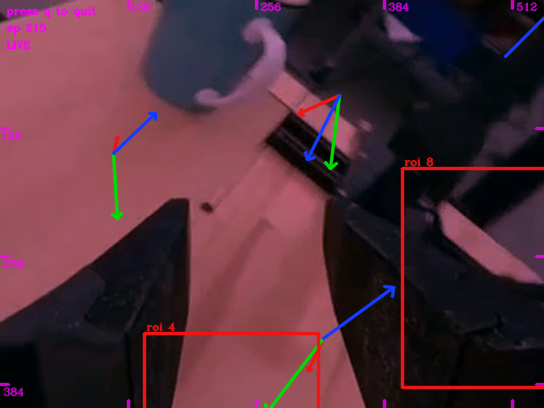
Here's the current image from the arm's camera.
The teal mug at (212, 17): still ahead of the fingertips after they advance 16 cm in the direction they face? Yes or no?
yes
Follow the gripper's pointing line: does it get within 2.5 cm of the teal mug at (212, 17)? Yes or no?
yes
